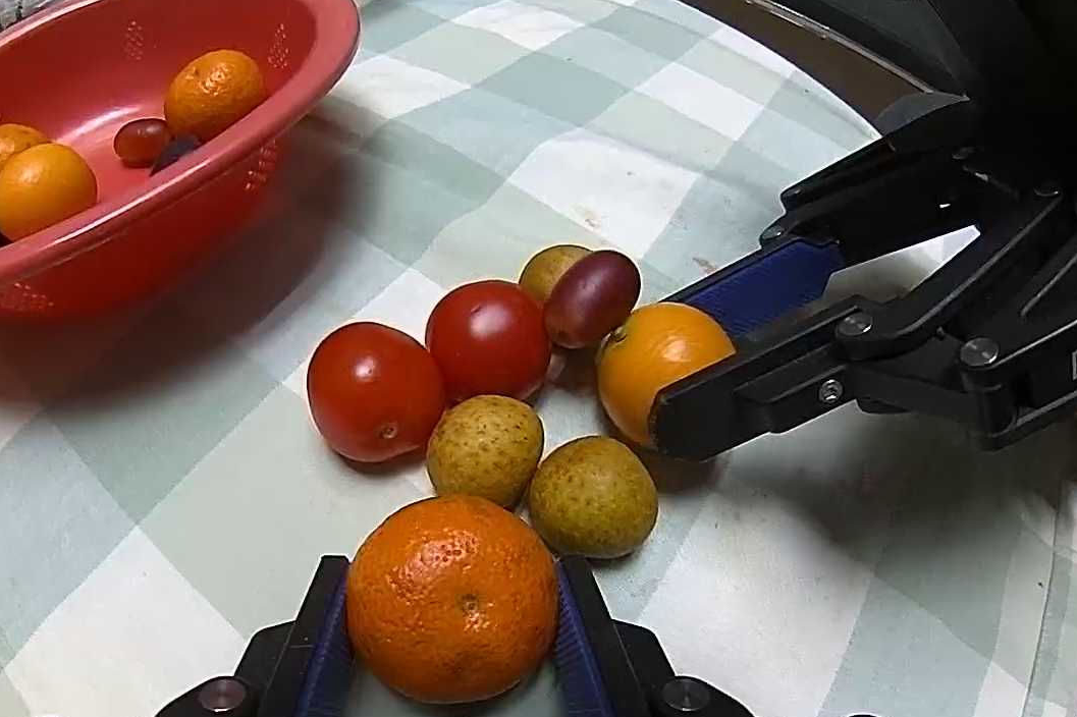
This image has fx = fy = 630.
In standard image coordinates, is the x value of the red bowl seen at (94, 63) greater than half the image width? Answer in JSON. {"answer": "no"}
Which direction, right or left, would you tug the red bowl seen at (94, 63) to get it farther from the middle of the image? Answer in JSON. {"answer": "left"}
